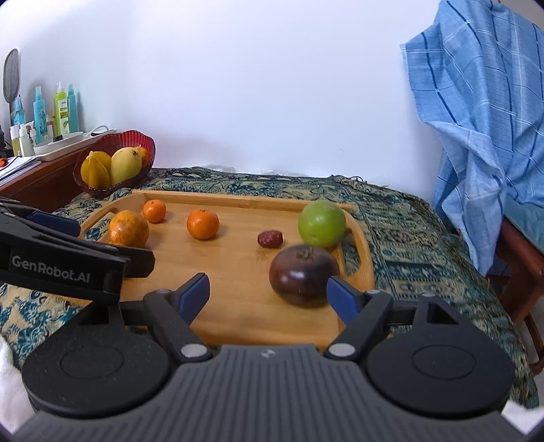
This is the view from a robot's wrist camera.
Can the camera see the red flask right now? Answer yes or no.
no
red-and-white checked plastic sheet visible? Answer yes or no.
no
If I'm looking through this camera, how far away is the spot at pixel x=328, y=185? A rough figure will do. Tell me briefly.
I'd say 55 cm.
